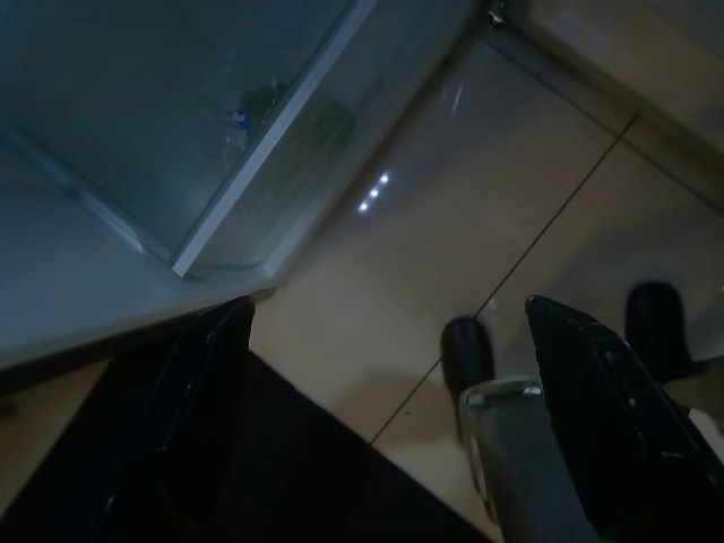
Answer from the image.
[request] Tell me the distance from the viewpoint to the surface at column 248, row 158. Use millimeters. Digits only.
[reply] 388
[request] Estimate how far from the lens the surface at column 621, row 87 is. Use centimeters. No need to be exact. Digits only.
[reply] 56
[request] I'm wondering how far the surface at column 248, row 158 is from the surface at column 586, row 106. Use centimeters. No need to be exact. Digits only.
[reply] 47
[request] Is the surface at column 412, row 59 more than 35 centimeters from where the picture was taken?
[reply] yes
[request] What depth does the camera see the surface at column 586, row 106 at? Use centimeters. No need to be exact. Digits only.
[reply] 60
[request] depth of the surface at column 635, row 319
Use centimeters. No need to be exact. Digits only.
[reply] 60
